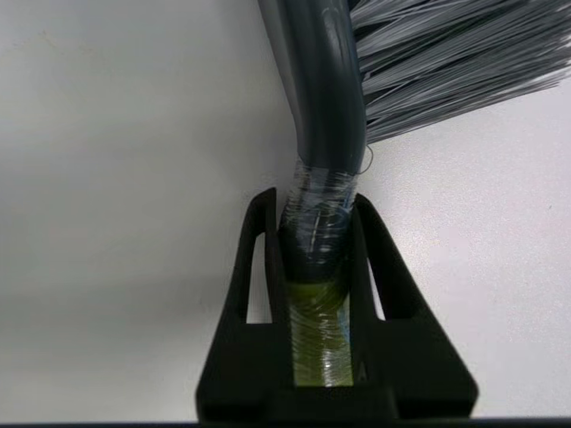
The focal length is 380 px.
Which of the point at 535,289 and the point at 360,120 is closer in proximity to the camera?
the point at 360,120

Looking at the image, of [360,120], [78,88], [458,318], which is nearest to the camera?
[360,120]

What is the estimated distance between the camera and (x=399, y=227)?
0.133 meters

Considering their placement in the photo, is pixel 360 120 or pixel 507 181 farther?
pixel 507 181

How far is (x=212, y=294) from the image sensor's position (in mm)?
132

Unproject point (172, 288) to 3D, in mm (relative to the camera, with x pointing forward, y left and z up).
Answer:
(131, 39, -26)

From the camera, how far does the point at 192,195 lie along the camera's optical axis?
12.6cm

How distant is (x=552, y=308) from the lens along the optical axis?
0.142 metres

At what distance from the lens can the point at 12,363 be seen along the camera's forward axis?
0.431 feet

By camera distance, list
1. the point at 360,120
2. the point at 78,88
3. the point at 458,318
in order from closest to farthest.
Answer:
the point at 360,120 → the point at 78,88 → the point at 458,318

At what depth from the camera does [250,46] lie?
120mm

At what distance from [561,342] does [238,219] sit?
13.1 cm

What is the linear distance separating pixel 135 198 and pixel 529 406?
0.550ft

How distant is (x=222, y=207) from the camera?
12.7 centimetres

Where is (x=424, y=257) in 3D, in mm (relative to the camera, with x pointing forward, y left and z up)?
(135, -49, -15)

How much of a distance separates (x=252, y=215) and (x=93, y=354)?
0.080m

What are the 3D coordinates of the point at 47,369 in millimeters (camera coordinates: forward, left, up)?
(133, 84, -55)

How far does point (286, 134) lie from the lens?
0.125 m

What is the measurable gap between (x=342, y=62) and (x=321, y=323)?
0.064m

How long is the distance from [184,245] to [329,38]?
0.081m

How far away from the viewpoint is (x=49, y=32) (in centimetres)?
11.5

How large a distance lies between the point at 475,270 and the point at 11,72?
0.166 meters
